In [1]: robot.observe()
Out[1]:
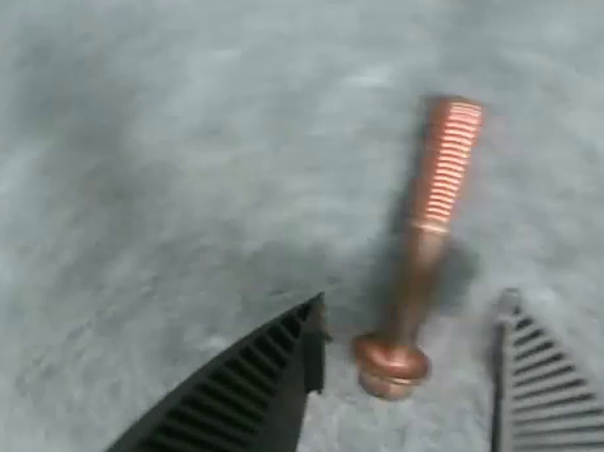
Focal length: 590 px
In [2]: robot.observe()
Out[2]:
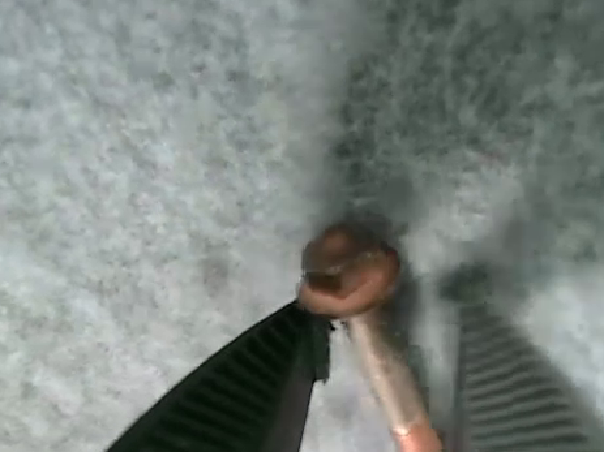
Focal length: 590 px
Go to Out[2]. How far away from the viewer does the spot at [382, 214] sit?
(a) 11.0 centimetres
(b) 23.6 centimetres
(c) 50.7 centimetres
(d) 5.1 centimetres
(a) 11.0 centimetres
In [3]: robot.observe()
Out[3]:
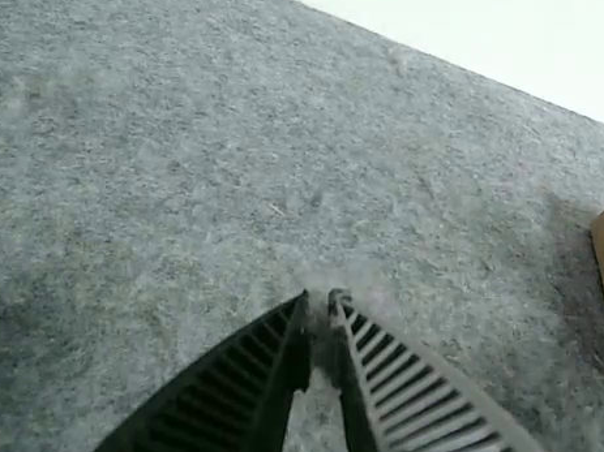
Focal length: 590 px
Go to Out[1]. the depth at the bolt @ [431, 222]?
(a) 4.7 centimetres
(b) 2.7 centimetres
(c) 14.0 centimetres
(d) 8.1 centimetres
(c) 14.0 centimetres
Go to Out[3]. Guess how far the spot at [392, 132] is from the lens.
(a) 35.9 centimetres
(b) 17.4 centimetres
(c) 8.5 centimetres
(a) 35.9 centimetres
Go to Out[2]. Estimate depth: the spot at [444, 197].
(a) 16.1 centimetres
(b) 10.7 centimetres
(b) 10.7 centimetres
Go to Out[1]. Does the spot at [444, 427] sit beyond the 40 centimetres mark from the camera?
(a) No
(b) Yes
(a) No
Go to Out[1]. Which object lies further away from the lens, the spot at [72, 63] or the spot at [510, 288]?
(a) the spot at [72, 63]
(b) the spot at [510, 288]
(a) the spot at [72, 63]
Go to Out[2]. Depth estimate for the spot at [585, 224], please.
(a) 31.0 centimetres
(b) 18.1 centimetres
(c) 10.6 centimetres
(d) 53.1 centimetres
(c) 10.6 centimetres
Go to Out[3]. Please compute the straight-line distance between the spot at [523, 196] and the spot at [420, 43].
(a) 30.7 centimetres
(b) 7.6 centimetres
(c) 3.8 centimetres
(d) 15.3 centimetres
(d) 15.3 centimetres
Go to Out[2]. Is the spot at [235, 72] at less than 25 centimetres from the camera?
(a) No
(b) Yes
(b) Yes
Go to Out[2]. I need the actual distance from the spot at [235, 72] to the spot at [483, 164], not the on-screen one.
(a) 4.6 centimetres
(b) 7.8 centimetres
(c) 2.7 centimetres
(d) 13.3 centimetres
(a) 4.6 centimetres
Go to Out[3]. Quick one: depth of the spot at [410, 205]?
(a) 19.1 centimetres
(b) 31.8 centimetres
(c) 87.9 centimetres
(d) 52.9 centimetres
(b) 31.8 centimetres
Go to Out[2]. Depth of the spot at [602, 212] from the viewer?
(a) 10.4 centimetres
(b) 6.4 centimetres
(a) 10.4 centimetres
